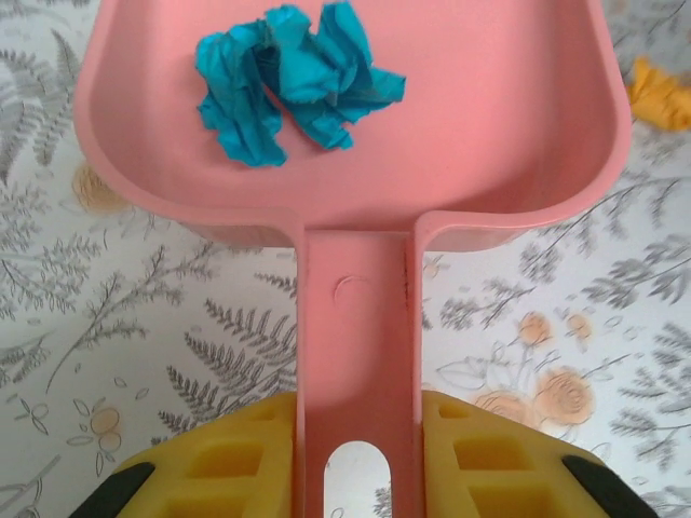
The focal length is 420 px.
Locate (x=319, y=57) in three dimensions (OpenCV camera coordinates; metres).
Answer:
(-0.008, -0.051, 0.105)

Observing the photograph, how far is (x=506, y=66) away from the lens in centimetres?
13.2

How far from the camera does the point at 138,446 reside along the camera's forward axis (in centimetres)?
19.6

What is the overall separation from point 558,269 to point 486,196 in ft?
0.488

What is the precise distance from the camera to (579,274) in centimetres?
24.7

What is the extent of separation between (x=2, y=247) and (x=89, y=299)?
0.056 metres

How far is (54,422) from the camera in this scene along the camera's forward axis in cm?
19.5

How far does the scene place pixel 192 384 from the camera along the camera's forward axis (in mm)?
207

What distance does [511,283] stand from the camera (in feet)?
0.790

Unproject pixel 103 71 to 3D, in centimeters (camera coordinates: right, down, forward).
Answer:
(-6.0, -4.6, 10.1)

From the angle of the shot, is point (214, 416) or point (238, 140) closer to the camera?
point (238, 140)

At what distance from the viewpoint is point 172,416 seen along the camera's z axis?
201 mm

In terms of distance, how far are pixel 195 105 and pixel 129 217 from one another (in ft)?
0.442

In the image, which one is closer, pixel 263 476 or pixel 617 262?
pixel 263 476

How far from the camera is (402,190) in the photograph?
0.411 ft

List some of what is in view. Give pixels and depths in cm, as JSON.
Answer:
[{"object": "pink dustpan", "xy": [356, 162], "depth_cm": 12.6}, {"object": "blue paper scrap", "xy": [292, 81], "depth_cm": 10.5}]

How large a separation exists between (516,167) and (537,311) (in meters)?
0.136

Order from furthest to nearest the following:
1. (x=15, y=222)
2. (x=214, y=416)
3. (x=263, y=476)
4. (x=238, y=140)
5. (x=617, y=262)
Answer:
(x=617, y=262) → (x=15, y=222) → (x=214, y=416) → (x=238, y=140) → (x=263, y=476)
